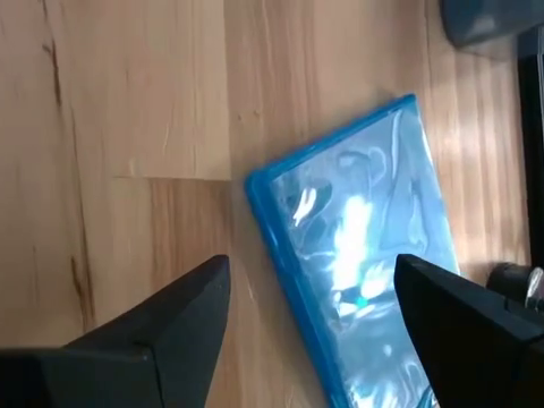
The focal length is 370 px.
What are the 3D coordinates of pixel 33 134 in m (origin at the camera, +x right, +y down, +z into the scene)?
(-0.062, -0.018, 0.097)

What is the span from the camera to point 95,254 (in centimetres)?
10.5

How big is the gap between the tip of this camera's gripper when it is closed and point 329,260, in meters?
0.052

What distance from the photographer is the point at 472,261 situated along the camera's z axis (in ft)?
0.957

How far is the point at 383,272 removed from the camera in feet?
0.615

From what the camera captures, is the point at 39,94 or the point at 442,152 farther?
the point at 442,152

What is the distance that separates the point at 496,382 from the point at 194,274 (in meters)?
0.066

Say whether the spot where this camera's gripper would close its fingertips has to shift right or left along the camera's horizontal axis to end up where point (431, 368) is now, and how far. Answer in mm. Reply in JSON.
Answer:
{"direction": "right", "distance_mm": 24}

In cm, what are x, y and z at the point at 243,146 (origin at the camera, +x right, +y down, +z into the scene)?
(-1.1, -2.2, 14.2)

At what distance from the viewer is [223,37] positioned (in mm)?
139

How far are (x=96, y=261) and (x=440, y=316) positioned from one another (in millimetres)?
91

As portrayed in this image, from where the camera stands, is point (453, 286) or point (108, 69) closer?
point (453, 286)

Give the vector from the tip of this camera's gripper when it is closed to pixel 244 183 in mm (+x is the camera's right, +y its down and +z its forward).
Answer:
(-24, -27, 33)

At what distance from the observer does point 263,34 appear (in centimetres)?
15.3

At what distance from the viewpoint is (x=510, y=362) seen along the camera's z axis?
0.059 m

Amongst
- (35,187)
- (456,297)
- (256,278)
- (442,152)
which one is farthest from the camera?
(442,152)

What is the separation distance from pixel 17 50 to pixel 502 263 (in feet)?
1.251

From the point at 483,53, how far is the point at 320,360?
1.006 feet

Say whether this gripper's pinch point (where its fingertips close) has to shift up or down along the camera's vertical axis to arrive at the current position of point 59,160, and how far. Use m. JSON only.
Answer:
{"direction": "up", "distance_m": 0.031}

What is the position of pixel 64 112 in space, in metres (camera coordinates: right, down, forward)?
(-0.057, -0.025, 0.102)

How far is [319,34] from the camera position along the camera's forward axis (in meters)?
0.177

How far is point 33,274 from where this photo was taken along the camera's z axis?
0.095 m

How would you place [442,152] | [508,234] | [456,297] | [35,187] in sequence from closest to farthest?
[456,297]
[35,187]
[442,152]
[508,234]

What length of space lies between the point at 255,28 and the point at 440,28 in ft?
0.635

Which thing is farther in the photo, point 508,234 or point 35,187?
point 508,234

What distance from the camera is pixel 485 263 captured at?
313mm
